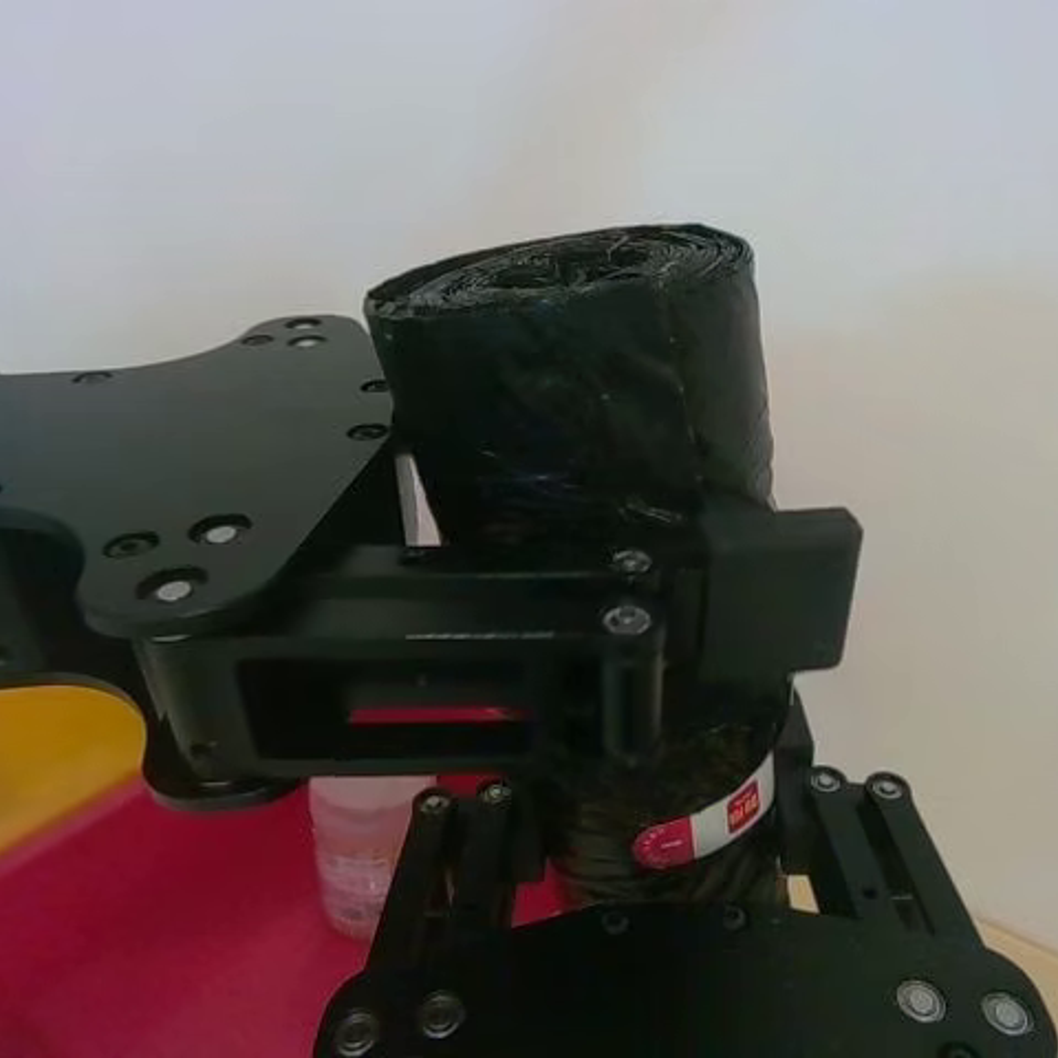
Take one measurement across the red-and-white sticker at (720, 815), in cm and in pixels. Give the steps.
Real size ~ 2.5 cm
Opposite edges: (639, 865), (774, 784)
Size in the image = sqrt((774 - 639)**2 + (865 - 784)**2) = 157 px
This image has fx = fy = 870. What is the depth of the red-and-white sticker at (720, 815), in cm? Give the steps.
Depth = focal length * real size / size in the image = 870 * 2.5 / 157 = 13.9 cm
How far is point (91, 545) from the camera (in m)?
0.098
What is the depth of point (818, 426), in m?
0.298
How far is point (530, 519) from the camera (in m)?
0.109
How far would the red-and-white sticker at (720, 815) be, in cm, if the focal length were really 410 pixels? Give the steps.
Depth = focal length * real size / size in the image = 410 * 2.5 / 157 = 6.5 cm
